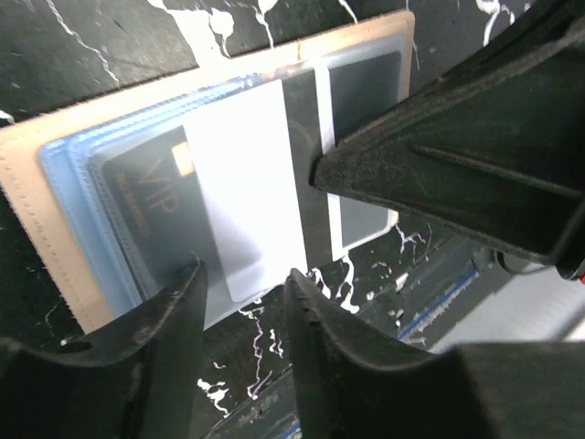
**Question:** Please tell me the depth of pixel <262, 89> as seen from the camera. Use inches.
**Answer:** 5.3 inches

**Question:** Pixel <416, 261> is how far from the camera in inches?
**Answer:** 10.6 inches

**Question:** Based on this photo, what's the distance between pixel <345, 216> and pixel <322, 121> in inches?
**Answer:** 2.0 inches

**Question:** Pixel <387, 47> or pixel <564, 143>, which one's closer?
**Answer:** pixel <564, 143>

